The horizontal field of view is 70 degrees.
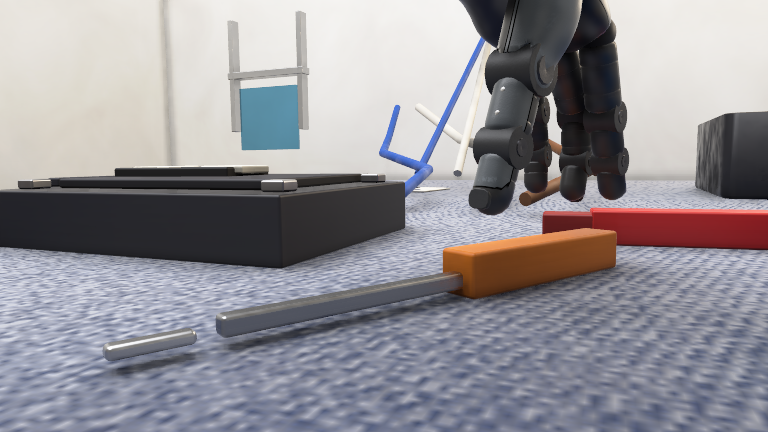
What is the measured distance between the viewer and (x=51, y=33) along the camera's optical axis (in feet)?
5.86

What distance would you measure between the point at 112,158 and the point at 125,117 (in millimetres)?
168

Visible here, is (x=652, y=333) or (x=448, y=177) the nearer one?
(x=652, y=333)

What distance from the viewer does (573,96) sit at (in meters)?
0.31

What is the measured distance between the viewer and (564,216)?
1.349 ft

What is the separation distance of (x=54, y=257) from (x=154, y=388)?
28.0 cm

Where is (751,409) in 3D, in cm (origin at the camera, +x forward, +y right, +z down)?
(14.0, 9.4, 4.9)

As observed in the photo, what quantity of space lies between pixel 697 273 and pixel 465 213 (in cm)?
36.8

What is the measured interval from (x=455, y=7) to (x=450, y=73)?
207mm

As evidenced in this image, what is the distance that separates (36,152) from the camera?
175.2 cm

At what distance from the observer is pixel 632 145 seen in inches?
62.66

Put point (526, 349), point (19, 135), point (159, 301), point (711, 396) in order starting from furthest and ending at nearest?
1. point (19, 135)
2. point (159, 301)
3. point (526, 349)
4. point (711, 396)

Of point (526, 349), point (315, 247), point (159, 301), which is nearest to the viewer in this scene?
point (526, 349)

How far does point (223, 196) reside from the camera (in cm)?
34.1

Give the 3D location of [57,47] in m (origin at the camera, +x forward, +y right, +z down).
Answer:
(1.807, -1.077, -0.556)

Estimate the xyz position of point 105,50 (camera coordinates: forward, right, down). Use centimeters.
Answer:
(197.5, -100.4, -59.7)

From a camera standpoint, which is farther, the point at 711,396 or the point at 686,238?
the point at 686,238

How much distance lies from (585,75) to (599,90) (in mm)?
11

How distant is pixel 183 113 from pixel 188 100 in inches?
2.30

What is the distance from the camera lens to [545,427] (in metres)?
0.13

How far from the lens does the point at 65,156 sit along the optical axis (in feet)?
6.05

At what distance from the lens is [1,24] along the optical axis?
1643 mm

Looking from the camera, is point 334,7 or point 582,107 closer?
point 582,107
